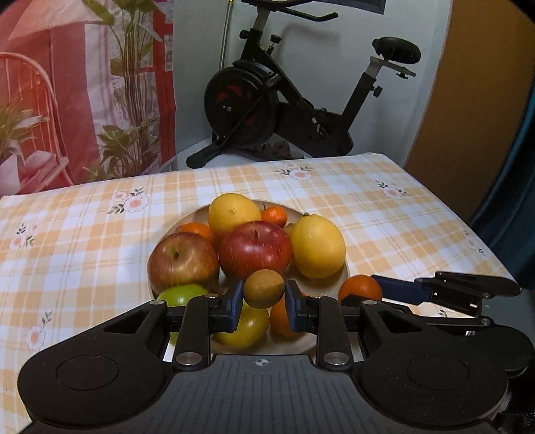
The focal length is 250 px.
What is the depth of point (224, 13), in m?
1.112
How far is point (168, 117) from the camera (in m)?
0.852
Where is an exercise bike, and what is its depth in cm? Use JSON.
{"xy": [288, 100], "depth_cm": 109.8}
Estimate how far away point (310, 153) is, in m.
1.231
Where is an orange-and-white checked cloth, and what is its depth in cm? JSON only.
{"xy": [385, 214], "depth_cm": 36.1}
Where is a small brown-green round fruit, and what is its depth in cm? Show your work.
Location: (263, 289)
Edges: (264, 269), (264, 308)
Size in the image = 308 - 269 = 39 px
Physical size: about 2.3 cm
Depth = focal length * physical size / size in the image = 250 * 2.3 / 39 = 14.7 cm
